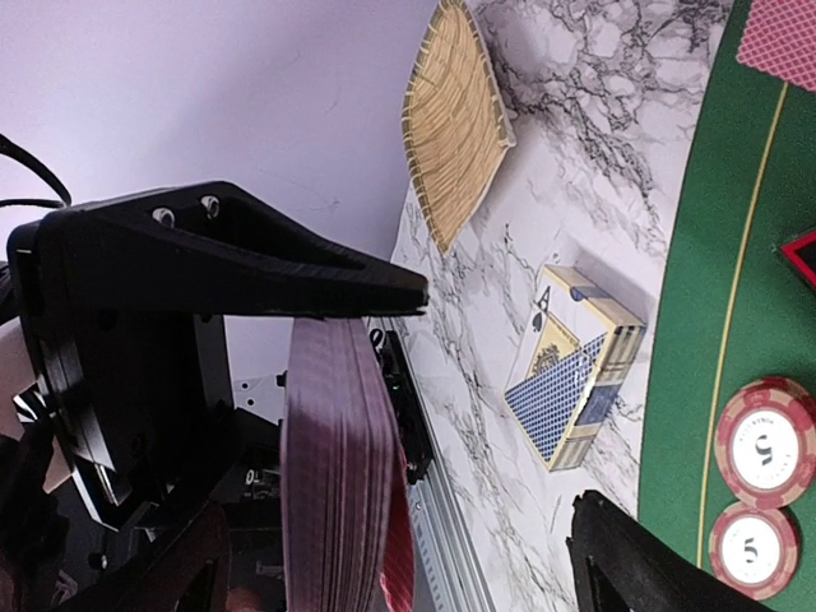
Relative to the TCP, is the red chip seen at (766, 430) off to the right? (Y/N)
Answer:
Y
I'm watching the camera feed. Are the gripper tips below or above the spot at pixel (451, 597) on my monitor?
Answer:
In the 2D image, the gripper tips are above the spot at pixel (451, 597).
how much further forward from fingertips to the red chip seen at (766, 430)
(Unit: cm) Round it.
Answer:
1 centimeter forward.
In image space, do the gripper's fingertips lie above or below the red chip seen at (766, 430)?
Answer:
In the shot, the gripper's fingertips are below the red chip seen at (766, 430).
